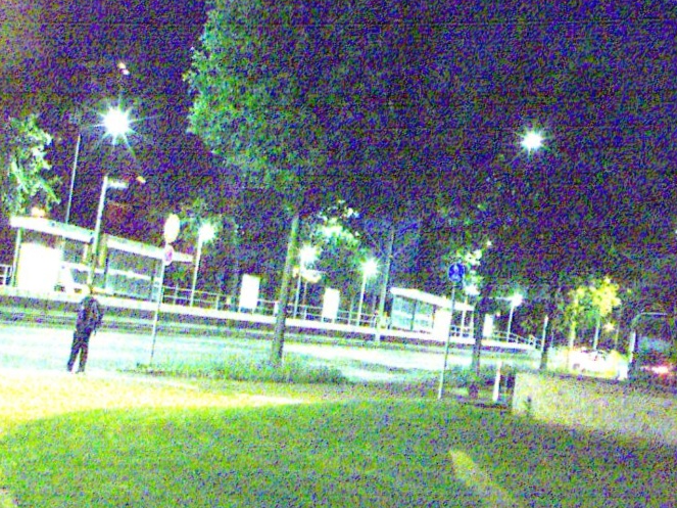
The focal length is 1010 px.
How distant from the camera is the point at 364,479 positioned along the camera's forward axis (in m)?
6.64

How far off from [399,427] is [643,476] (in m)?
2.13

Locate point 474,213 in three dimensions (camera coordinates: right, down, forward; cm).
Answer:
(476, -138, 3667)

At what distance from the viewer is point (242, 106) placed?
24.4 metres

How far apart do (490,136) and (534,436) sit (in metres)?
29.8

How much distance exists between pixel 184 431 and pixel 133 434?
46cm

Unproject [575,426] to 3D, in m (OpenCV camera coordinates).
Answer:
(1.92, 1.36, 8.34)

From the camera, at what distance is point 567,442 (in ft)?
24.2

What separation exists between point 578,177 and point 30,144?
31.9 m

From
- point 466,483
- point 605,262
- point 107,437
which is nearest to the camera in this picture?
point 466,483

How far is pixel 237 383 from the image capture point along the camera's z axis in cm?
2066

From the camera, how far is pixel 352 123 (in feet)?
76.4

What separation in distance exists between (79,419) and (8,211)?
47447mm

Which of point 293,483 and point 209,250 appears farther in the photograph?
point 209,250

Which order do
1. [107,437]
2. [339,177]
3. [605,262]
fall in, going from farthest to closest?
[605,262], [339,177], [107,437]

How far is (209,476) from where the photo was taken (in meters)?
6.82

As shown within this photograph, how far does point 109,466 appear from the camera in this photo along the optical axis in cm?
737

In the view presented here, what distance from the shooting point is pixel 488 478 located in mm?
6622

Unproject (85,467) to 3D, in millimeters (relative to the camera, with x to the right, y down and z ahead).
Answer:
(-1922, 1548, 7403)

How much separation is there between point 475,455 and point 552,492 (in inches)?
33.0

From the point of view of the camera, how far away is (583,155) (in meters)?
44.7

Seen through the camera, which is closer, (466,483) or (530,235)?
(466,483)

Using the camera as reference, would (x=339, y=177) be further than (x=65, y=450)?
Yes
